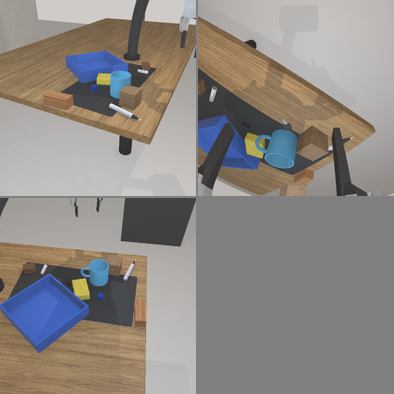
- line length the mug at (279, 146) to the battery at (212, 94) (cm): 22
- camera-to-bin at (210, 137) distance (cm): 46
- Euclidean distance the cube at (312, 144) to the bin at (210, 137) (cm): 43
- point (223, 66) depth estimate (cm): 28
- the key at (287, 125) ↔ the sponge at (251, 145) distance (cm): 13
- measured distance point (384, 173) to point (301, 184) (cm): 230
- measured distance point (364, 170) to point (299, 113) (cm): 211
